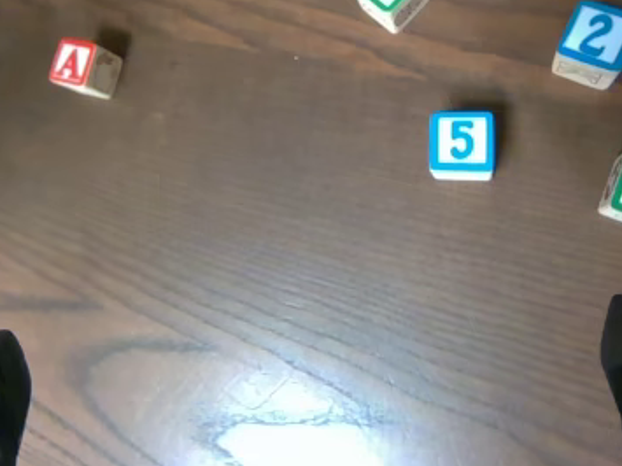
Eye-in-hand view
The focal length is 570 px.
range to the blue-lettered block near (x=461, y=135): 10.9 inches.
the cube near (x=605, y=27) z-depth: 10.4 inches.
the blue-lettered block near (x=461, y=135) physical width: 1.2 inches.
